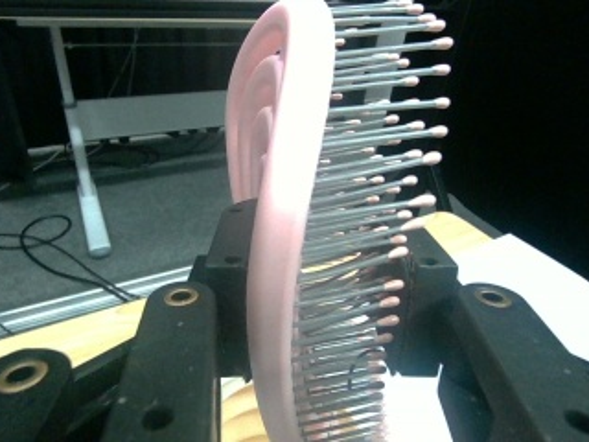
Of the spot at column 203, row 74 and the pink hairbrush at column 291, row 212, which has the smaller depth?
pink hairbrush at column 291, row 212

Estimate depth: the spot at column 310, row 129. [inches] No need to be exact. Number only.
3

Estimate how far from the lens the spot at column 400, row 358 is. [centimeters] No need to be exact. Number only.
9

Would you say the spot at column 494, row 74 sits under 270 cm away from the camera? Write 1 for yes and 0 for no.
1

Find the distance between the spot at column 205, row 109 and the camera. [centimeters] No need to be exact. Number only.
161

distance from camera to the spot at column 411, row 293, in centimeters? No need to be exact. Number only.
8

